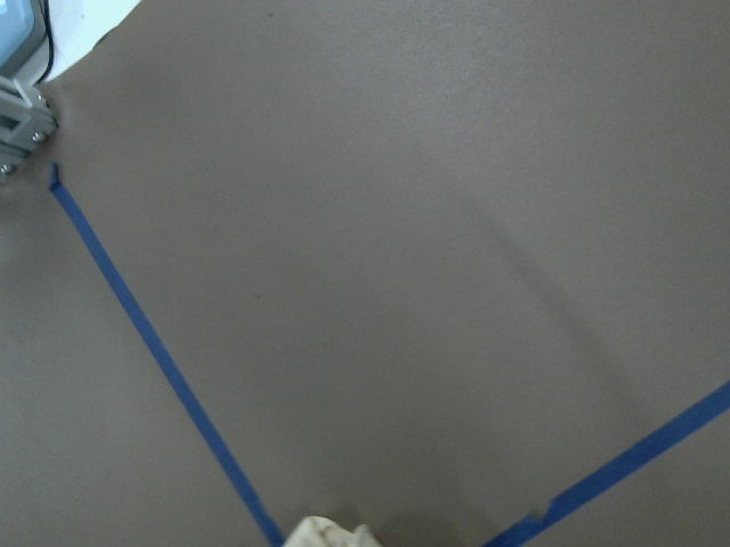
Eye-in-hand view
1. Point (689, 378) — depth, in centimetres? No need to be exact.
25 centimetres.
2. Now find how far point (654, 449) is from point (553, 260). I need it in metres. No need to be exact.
0.10 metres.
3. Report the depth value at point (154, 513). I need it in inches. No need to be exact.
13 inches.
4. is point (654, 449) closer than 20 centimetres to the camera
Nope.
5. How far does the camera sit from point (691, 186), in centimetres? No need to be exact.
26 centimetres.
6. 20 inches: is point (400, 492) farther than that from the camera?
Nope.
